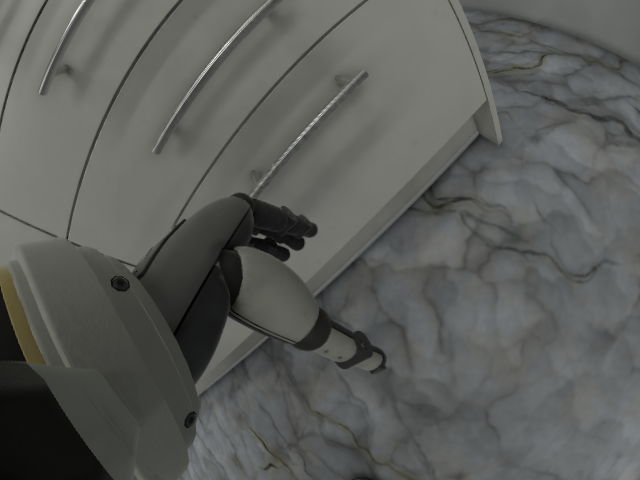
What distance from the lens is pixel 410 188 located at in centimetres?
55.9

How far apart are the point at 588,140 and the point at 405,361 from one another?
2.126 ft

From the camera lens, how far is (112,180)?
237 mm

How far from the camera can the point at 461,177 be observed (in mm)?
529

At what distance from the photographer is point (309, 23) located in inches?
8.42

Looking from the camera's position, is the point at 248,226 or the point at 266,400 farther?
the point at 266,400

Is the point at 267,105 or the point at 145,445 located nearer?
the point at 145,445

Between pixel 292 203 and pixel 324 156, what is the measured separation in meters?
0.08

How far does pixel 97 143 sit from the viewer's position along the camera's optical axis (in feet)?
0.66

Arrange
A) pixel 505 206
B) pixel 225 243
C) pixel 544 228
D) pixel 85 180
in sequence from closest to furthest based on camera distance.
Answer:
pixel 225 243, pixel 85 180, pixel 544 228, pixel 505 206

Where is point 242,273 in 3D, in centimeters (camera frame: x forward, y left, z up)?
(7.6, 2.3, -1.0)

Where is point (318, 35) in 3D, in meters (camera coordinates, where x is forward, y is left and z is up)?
(0.227, 0.002, 0.227)

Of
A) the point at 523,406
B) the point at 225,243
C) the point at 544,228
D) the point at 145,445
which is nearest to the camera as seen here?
the point at 145,445

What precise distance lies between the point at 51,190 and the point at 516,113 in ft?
2.95

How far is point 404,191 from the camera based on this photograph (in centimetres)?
55.8

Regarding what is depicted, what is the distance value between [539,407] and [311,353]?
549 mm

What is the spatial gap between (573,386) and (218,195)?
25.76 inches

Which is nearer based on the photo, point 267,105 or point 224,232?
point 224,232

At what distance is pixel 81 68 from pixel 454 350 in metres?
0.69

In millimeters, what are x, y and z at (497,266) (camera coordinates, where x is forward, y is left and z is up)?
(422, -344, -51)

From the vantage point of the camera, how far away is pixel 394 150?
383 millimetres

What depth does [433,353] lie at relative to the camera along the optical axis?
1.474 ft

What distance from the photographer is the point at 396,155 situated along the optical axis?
1.286ft
